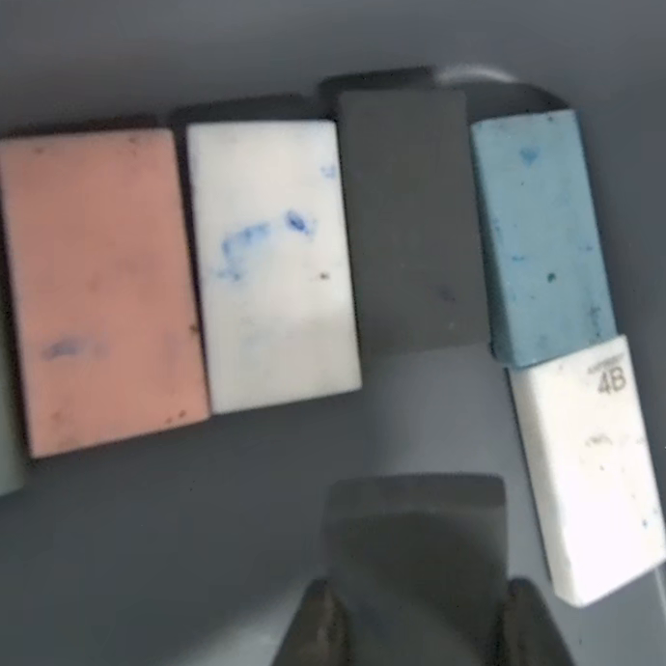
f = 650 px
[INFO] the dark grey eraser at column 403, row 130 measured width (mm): 24
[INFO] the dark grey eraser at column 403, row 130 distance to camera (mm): 117
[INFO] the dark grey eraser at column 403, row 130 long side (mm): 44
